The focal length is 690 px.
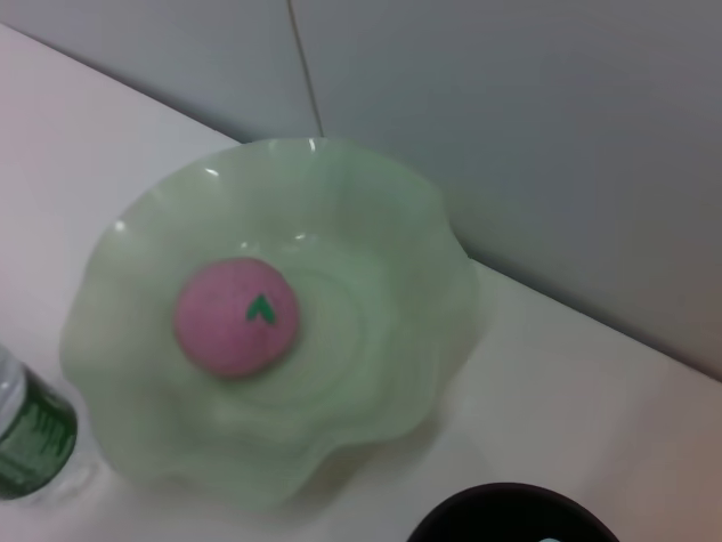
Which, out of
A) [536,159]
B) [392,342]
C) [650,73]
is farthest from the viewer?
[392,342]

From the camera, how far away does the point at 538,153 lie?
329mm

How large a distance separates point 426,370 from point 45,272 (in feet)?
0.899

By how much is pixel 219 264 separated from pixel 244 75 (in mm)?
141

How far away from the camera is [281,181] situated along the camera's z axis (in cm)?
43.1

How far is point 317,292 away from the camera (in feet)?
1.387

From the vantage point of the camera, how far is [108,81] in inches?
22.23

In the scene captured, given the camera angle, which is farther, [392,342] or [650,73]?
[392,342]

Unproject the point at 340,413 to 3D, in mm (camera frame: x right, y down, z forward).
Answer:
(-11, 76, 368)

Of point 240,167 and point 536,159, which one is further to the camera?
point 240,167

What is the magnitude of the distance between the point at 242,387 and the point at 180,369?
0.037 m

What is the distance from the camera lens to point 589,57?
271 mm

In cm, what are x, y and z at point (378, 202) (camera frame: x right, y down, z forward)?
(1.0, -4.1, 41.0)

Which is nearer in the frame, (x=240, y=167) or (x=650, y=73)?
(x=650, y=73)

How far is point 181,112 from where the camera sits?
21.58 inches

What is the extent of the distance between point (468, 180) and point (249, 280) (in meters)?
0.131

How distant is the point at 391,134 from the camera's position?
0.392 meters

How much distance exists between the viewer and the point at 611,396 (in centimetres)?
36.7

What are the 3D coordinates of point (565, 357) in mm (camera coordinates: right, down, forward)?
(113, 48, 382)

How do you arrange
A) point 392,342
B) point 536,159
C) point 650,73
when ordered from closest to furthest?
point 650,73 → point 536,159 → point 392,342

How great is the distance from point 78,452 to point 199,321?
107 mm

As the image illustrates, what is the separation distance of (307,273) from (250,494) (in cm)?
15.6

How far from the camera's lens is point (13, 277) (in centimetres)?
46.5
